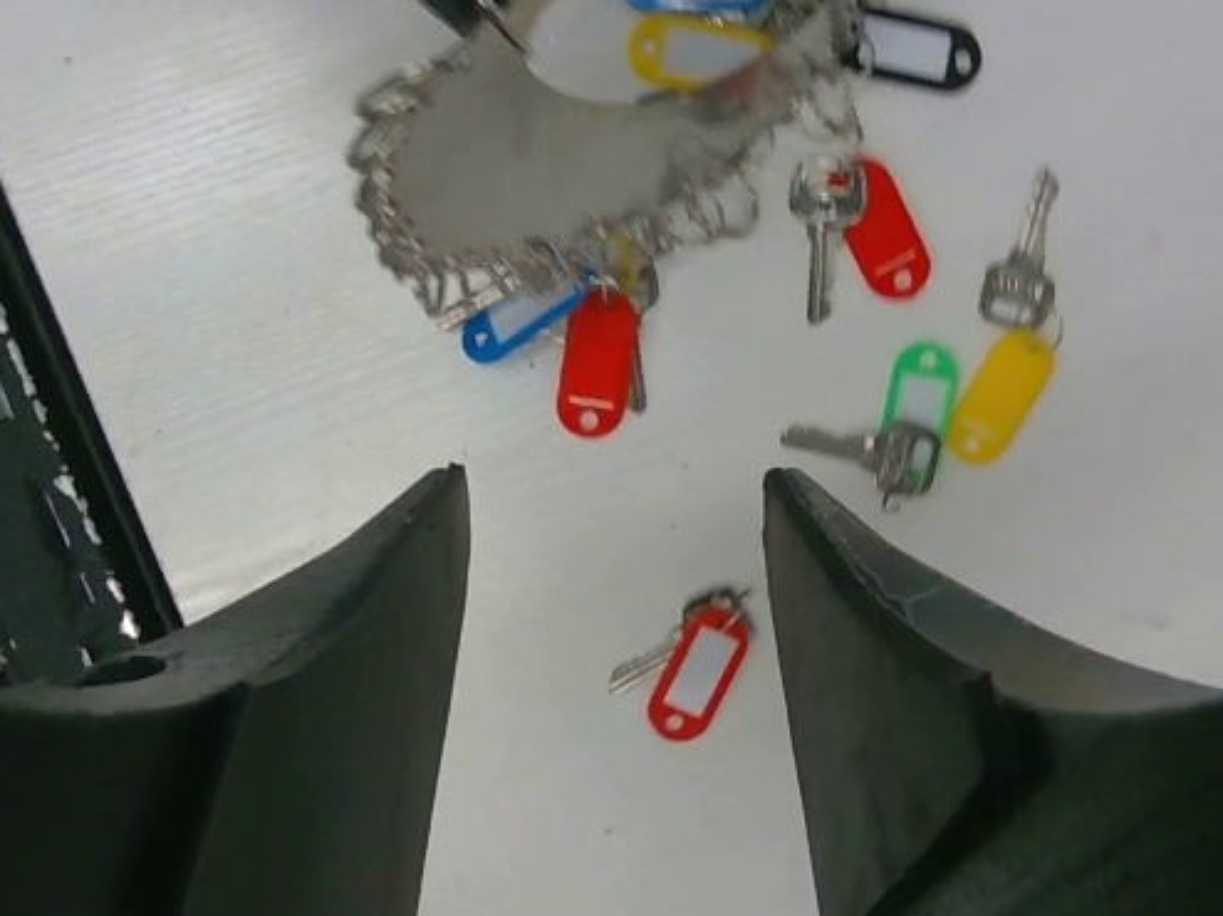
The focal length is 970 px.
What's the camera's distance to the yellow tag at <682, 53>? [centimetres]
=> 20.3 centimetres
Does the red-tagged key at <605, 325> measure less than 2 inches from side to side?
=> yes
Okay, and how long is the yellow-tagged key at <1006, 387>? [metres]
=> 0.047 metres
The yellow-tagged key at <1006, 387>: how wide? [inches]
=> 0.9 inches
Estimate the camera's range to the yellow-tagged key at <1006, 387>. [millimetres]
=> 318 millimetres
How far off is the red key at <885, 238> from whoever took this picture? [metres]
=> 0.312 metres
